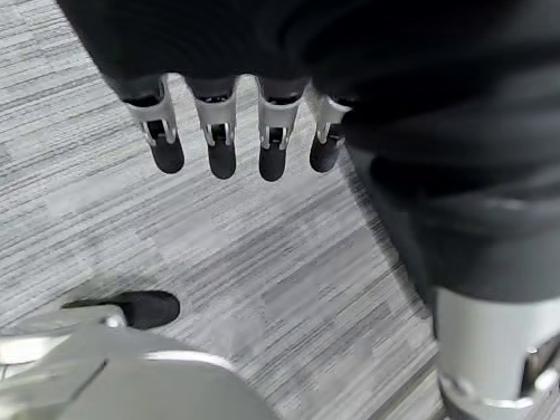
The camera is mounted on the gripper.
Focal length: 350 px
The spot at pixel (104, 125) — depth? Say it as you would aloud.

Sixty-one centimetres

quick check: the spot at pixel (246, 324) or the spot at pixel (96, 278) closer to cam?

The spot at pixel (96, 278)

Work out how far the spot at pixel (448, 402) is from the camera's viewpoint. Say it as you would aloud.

Seven centimetres

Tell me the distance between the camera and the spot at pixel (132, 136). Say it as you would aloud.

Sixty-three centimetres

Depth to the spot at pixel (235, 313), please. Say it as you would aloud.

Sixty-four centimetres

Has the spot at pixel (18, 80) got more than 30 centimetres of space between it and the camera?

Yes

